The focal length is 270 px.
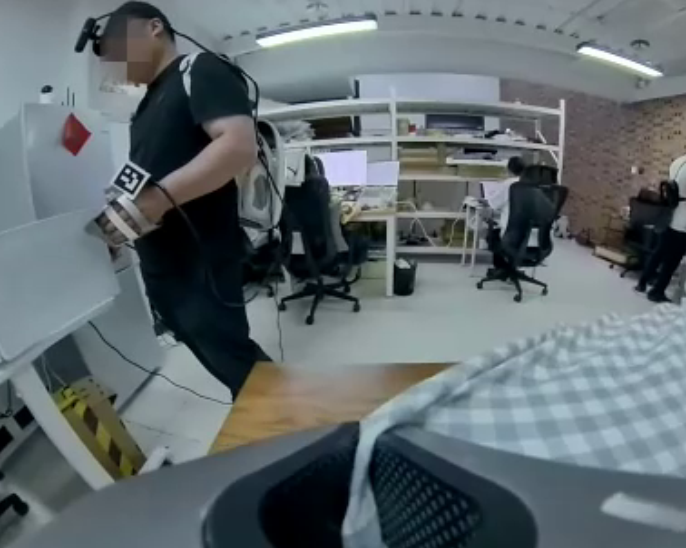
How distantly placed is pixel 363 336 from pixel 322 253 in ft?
1.822

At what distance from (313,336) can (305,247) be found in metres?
0.527

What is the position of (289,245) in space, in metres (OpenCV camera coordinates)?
(-0.330, -0.175, 1.690)

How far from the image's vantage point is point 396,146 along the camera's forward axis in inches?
98.97

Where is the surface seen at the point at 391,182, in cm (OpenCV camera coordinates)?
(39.0, -75.7, 219.8)

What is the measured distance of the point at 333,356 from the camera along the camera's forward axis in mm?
1391

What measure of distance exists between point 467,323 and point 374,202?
3.540 ft

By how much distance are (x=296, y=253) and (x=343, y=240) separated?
31.0 centimetres

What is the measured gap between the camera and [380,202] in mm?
1995

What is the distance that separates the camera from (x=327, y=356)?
1393 millimetres

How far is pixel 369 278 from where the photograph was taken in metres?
2.317

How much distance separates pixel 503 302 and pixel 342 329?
1.215 metres

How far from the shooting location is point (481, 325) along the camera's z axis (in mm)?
1584

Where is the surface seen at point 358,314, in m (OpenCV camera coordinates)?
(0.100, 0.266, 1.776)

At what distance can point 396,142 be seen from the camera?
98.94 inches

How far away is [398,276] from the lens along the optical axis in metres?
2.017

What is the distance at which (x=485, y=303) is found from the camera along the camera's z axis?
183.7 cm
